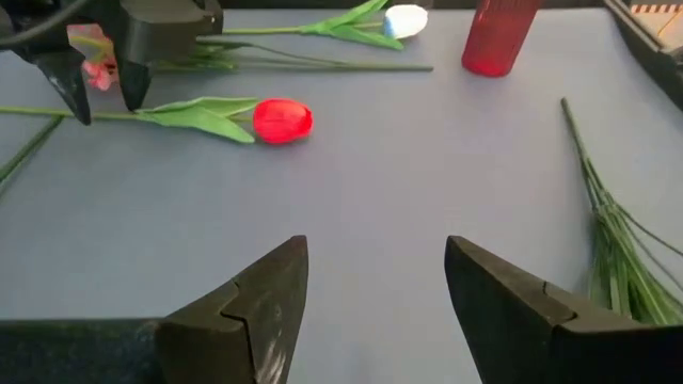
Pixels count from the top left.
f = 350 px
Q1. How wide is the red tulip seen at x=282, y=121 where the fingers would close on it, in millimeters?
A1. 47 mm

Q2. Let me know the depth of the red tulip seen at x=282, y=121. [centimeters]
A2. 26.5 cm

